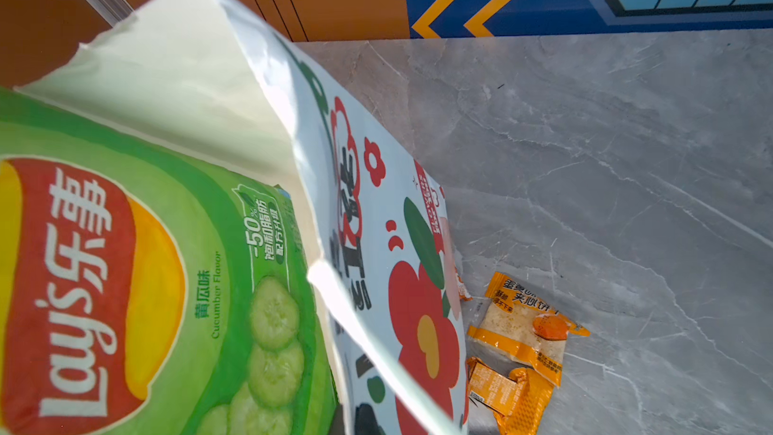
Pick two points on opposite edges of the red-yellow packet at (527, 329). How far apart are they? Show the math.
Actual size ~ 6.2 cm
Edge pixels: (511, 357), (544, 301)
Size in the image = sqrt((544 - 511)**2 + (357 - 301)**2) = 65 px
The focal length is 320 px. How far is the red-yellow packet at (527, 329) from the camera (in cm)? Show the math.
Depth = focal length * actual size / size in the image = 320 * 6.2 / 65 = 30.5 cm
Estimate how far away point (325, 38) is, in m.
0.601
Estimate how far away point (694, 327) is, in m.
0.304
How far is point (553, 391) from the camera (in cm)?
31.8
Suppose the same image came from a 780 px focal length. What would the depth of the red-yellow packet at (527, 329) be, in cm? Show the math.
Depth = focal length * actual size / size in the image = 780 * 6.2 / 65 = 74.4 cm
